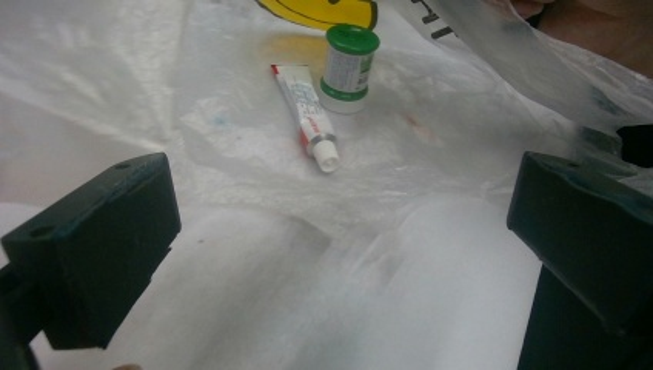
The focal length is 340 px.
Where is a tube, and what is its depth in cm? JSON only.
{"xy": [307, 116], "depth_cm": 23.2}
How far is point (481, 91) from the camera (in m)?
0.320
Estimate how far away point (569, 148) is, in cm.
28.0
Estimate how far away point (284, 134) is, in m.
0.236
